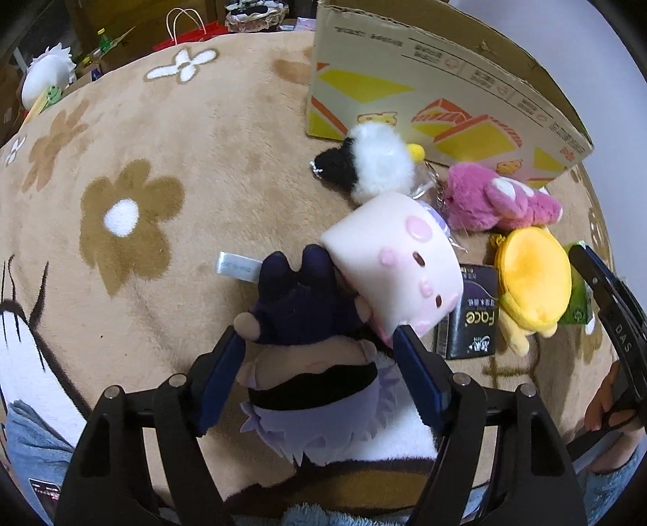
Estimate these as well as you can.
Operator: Work out which of the spot at (456, 380) and the pale pink marshmallow plush at (398, 259) is closer to the camera. Reply in plain English.
Robot: It's the spot at (456, 380).
Operator: Tell me the distance between the spot at (428, 344) and the pale pink marshmallow plush at (398, 259). Use centimetres. Reply in plain English.
Robot: It comes to 8.4 centimeters.
Operator: For this photo, is the spot at (221, 297) or the small plush doll at (307, 360) closer to the camera? Reply in plain English.
Robot: That would be the small plush doll at (307, 360).
Operator: Of the spot at (290, 332) and the spot at (400, 469), which is a longer way from the camera? Reply in plain English.
Robot: The spot at (400, 469) is further away.
Operator: What is the distance between the camera and the spot at (428, 344) (centimetres)? Reply in plain English.
Robot: 15.3 centimeters.
Operator: How far into the scene is the spot at (460, 171), counting from the camera (centimetres)? Reply in plain English.
Robot: About 14.1 centimeters from the camera.
Operator: How far is the spot at (464, 172) from where the picture was taken (centimetres)? Reply in plain English.
Robot: Roughly 14.0 centimeters.
Operator: I'd like to know the distance between the small plush doll at (307, 360) and the spot at (464, 172). Use centimetres. Reply in plain English.
Robot: 15.0 centimeters or so.
